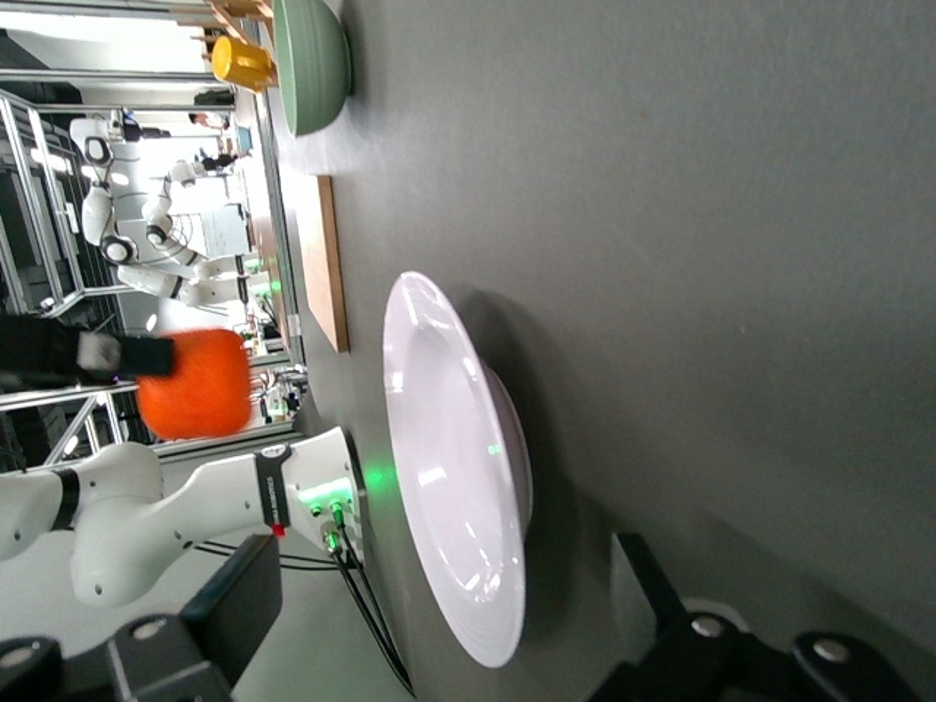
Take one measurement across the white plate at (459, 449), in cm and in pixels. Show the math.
Physical size ≈ 18.8 cm
Edge pixels: (421, 276), (504, 663)
Size in the image = √((504 − 421)² + (663 − 276)²) = 396 px
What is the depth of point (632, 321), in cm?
19.5
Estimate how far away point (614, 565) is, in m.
0.144
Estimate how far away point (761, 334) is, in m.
0.146
